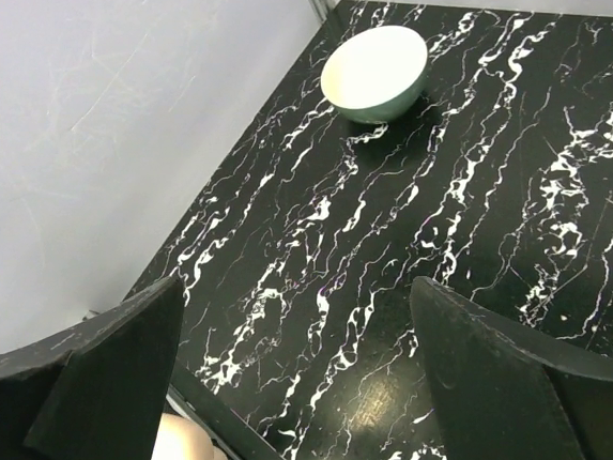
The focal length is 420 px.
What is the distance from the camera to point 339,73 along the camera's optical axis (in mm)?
640

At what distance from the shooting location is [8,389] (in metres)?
0.060

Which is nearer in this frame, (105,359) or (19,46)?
(105,359)

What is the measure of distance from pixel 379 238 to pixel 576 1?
42.6 centimetres

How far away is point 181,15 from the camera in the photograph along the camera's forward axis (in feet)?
2.076

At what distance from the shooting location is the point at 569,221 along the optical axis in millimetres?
469

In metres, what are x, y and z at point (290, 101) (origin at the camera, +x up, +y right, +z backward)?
(0.229, -0.029, -0.744)

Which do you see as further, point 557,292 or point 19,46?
point 19,46

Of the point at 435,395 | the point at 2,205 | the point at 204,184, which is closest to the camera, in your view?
the point at 435,395

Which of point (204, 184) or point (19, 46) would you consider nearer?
point (19, 46)

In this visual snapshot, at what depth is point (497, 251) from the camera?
0.486 meters

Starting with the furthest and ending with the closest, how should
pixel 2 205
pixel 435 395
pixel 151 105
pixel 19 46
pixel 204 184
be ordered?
1. pixel 204 184
2. pixel 151 105
3. pixel 2 205
4. pixel 19 46
5. pixel 435 395

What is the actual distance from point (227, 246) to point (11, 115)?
332mm

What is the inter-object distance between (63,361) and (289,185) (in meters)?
0.589

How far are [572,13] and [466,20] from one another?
0.143m

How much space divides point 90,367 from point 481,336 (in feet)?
0.268

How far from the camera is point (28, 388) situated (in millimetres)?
64

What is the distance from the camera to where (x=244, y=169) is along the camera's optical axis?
0.713 m

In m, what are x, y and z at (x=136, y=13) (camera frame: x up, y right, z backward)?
(0.307, -0.241, -0.584)

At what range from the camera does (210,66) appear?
70.3 cm

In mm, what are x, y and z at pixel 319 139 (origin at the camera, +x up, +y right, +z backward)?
(145, 20, -675)

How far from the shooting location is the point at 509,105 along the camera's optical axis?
1.854 feet

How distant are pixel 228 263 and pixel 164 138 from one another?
24.0 cm
